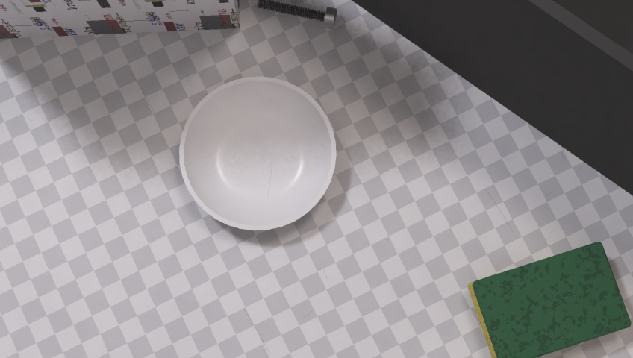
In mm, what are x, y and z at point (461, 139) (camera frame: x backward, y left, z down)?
(-654, -102, -27)

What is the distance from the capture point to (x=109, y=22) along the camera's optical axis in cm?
64.0

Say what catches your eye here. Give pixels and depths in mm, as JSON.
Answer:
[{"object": "bowl", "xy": [257, 153], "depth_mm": 647}, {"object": "sponge", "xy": [549, 303], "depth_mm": 610}]

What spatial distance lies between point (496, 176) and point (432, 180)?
4.5 centimetres

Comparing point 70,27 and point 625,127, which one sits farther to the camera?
point 70,27

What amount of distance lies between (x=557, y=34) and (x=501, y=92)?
0.132 metres

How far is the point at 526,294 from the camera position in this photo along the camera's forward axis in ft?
2.004

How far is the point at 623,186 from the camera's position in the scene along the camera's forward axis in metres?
0.642

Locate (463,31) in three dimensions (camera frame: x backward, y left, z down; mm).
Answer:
(-586, -93, -93)

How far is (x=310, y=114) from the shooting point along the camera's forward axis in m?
0.641

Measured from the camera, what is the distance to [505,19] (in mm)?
531

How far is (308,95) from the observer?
635mm

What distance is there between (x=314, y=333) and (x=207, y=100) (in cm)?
17.4

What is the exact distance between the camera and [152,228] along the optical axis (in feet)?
2.108

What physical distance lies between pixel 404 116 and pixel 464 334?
0.513ft

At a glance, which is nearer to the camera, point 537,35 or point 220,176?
point 537,35

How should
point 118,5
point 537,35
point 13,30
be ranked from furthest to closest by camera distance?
point 13,30
point 118,5
point 537,35

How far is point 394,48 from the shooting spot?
0.664 m
